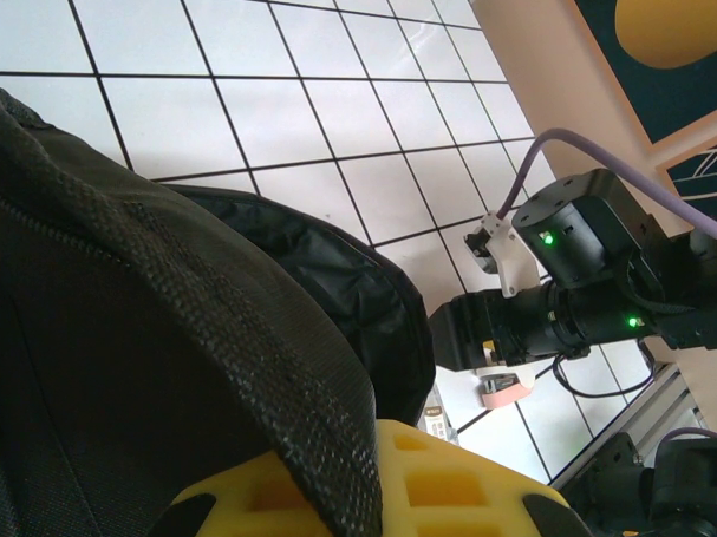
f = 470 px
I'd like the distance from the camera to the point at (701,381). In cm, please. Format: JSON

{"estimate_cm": 70.2}

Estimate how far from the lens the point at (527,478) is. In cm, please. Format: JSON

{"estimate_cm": 6.9}

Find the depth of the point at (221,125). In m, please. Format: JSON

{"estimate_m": 0.429}

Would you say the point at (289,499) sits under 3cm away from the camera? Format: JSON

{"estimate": false}

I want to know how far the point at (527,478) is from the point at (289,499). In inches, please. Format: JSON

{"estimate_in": 1.4}

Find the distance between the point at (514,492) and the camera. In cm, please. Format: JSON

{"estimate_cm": 6.4}

